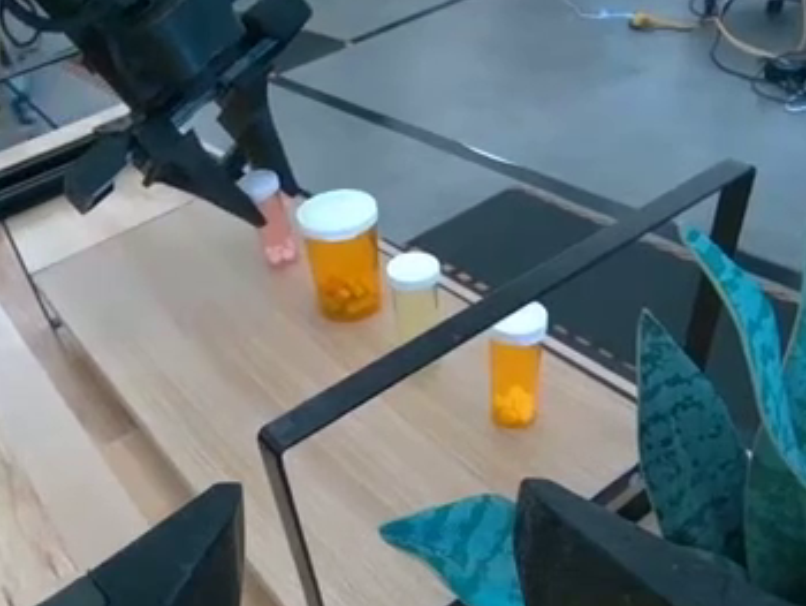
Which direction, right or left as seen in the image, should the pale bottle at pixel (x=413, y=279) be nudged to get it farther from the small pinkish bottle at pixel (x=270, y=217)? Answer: Right.
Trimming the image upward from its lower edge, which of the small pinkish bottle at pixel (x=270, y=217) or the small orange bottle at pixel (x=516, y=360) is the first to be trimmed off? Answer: The small orange bottle.
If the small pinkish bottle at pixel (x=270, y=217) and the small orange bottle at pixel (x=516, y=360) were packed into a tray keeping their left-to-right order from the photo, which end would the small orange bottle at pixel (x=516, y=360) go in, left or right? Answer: Right.
